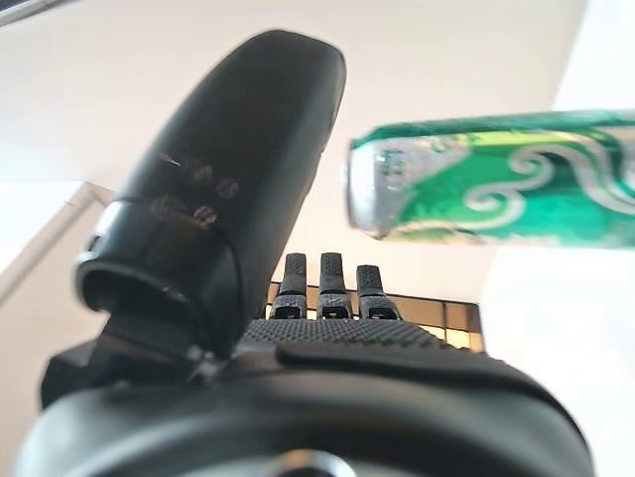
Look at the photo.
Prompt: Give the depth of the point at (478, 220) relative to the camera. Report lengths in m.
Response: Approximately 0.138 metres.

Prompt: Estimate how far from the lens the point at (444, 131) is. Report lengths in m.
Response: Approximately 0.139 metres.

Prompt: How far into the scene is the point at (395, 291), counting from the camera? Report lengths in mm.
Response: Approximately 610 millimetres.

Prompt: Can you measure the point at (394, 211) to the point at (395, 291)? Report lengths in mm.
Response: Approximately 502 millimetres.

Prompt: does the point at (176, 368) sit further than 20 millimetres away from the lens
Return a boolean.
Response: True

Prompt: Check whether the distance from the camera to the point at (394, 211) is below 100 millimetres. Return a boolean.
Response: False

